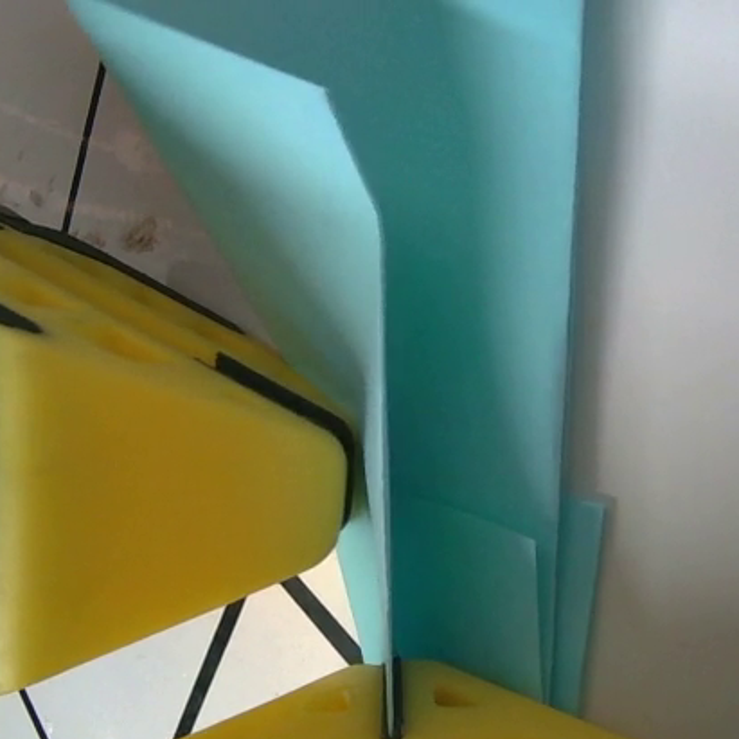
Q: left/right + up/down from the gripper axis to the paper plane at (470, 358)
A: 0.009 m right / 0.043 m up
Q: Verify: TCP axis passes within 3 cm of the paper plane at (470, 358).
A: No
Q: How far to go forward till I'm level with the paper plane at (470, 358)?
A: About 0.013 m
